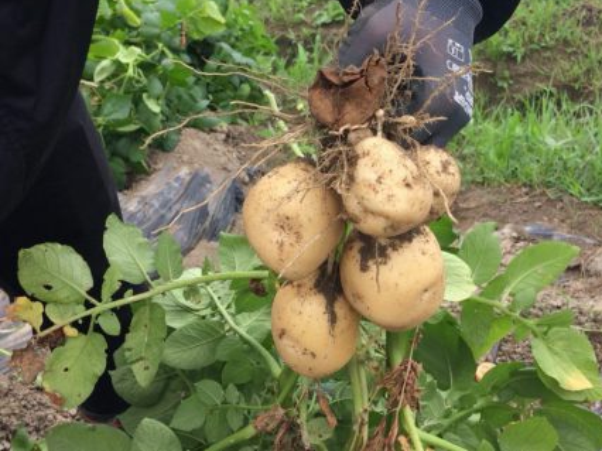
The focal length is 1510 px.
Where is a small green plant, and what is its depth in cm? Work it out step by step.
Location: (277, 409)
Edges: (40, 332), (599, 379)
Span in the image = √((599 - 40)² + (379 - 332)²) = 561 px
True span ≈ 48.3 cm
Distance from the camera = focal length × true span / span in the image = 1510 × 48.3 / 561 = 130.0 cm
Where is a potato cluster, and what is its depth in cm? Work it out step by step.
Location: (368, 255)
Edges: (280, 354), (421, 147)
Span in the image = √((421 - 280)² + (354 - 147)²) = 250 px
True span ≈ 18.5 cm
Distance from the camera = focal length × true span / span in the image = 1510 × 18.5 / 250 = 111.7 cm
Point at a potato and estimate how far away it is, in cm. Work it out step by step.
Location: (293, 219)
Edges: (287, 164), (298, 279)
Span in the image = √((298 - 287)² + (279 - 164)²) = 116 px
True span ≈ 8.5 cm
Distance from the camera = focal length × true span / span in the image = 1510 × 8.5 / 116 = 110.6 cm
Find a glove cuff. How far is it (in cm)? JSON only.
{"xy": [454, 3], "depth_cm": 143.2}
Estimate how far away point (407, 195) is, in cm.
109.4
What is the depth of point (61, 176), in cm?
158.0
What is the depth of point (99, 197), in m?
1.635
